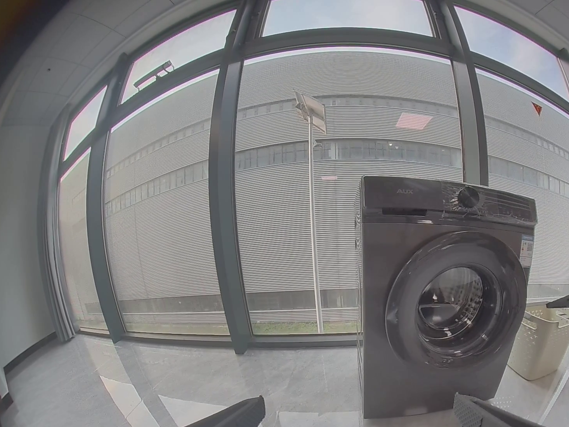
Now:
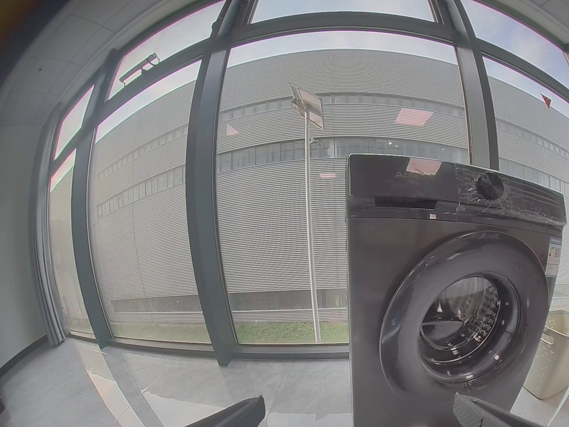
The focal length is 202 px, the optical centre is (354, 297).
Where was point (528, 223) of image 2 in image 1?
[503, 224]
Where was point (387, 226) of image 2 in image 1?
[390, 229]
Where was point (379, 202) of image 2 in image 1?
[385, 212]
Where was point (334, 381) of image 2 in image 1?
[343, 365]
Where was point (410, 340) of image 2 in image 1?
[409, 320]
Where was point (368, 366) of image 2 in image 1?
[375, 338]
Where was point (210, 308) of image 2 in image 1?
[229, 298]
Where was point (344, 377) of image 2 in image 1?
[352, 361]
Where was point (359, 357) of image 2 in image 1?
[369, 330]
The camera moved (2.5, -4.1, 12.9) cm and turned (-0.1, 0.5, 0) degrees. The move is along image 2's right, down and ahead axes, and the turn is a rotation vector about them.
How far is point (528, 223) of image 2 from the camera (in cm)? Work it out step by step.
Match in image 1: (503, 224)
Lens distortion: too large to triangulate
Depth by eye ~ 35.8 cm
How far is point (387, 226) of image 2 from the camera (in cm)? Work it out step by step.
Match in image 1: (390, 229)
Lens distortion: small
Without the rotation = (390, 229) rotated by (0.1, -0.5, 0) degrees = (388, 229)
Shift in y = 229 - 226 = 3 px, too small to triangulate
Depth by eye ~ 35.7 cm
